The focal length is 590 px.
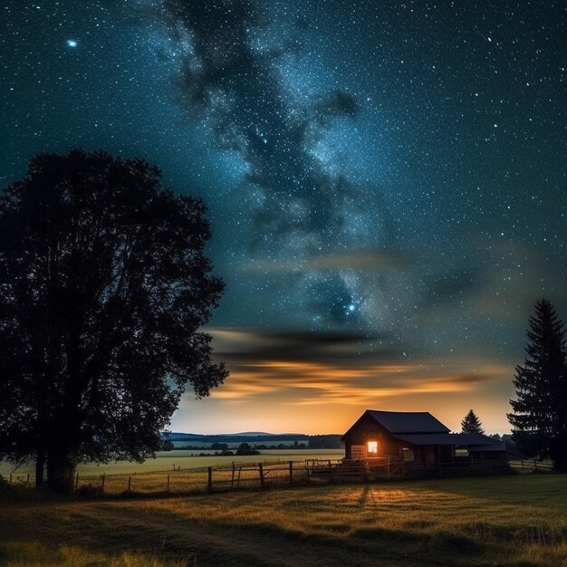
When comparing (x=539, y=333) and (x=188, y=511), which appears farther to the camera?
(x=539, y=333)

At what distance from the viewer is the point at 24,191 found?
3153 cm

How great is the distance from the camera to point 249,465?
3066 inches

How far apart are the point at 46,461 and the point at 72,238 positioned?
42.7 feet

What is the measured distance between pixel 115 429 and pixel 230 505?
9.12m

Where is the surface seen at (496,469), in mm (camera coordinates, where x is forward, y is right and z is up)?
(55875, 20197, -17624)

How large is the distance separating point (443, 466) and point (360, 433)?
8725 millimetres

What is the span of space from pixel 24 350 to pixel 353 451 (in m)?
39.0

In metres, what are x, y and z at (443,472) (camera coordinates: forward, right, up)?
(51.84, 14.05, -16.59)

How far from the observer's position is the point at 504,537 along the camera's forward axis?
1783cm

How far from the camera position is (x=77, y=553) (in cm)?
1541

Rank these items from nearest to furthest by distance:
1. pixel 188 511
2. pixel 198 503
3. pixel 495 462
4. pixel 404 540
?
1. pixel 404 540
2. pixel 188 511
3. pixel 198 503
4. pixel 495 462

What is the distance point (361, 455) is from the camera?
193 feet

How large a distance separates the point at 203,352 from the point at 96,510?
1149 centimetres

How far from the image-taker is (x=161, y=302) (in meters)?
34.0

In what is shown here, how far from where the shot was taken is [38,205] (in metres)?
31.0

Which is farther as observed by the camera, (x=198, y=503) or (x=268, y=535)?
(x=198, y=503)

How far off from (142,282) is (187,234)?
3.99 metres

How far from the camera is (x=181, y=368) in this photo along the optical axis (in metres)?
34.9

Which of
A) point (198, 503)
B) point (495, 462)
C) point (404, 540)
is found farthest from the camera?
point (495, 462)

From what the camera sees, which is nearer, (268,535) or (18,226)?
(268,535)

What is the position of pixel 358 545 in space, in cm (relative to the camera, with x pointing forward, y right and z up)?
(1722, 218, -765)

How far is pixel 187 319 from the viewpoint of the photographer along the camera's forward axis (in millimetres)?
34688
